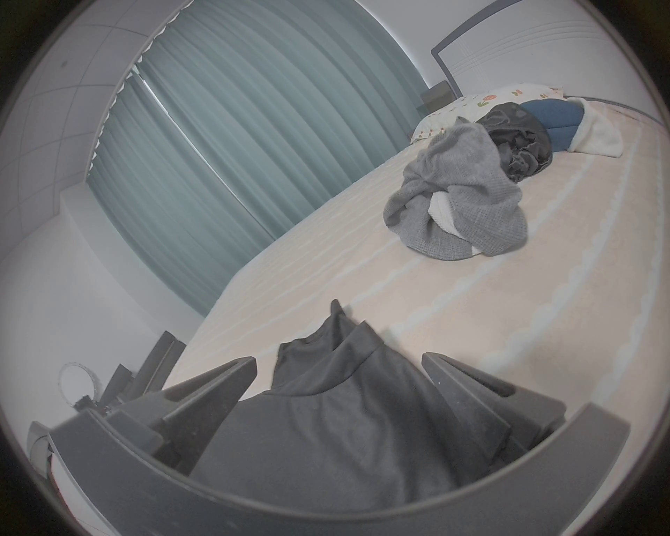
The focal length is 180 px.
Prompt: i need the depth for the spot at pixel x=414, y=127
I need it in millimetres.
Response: 1087

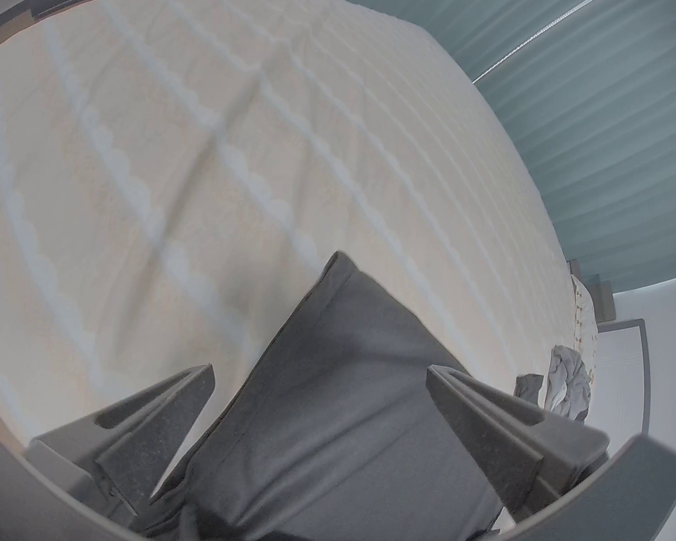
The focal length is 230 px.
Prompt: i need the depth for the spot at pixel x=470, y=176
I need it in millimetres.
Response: 369

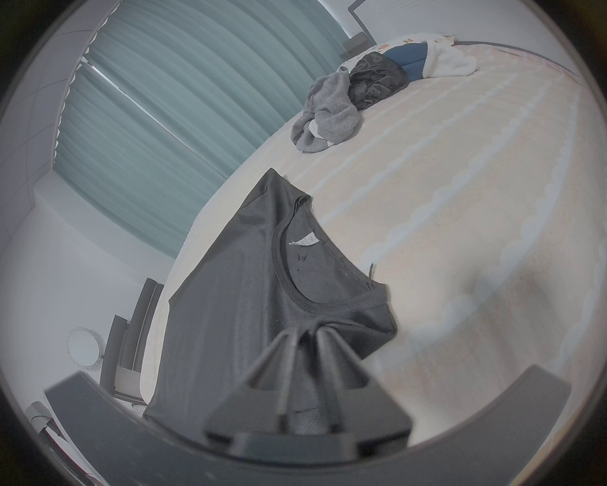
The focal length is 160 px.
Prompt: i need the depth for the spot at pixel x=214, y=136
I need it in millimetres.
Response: 1187

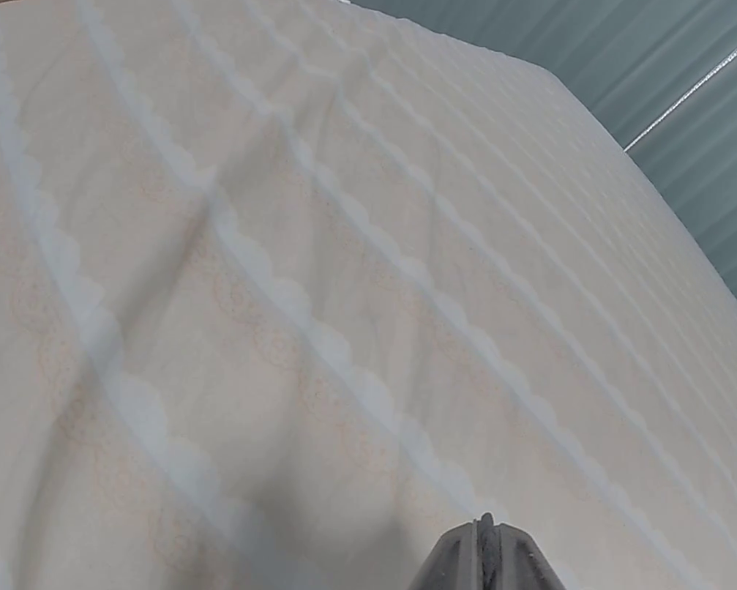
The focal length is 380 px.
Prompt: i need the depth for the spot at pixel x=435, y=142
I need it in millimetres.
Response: 331

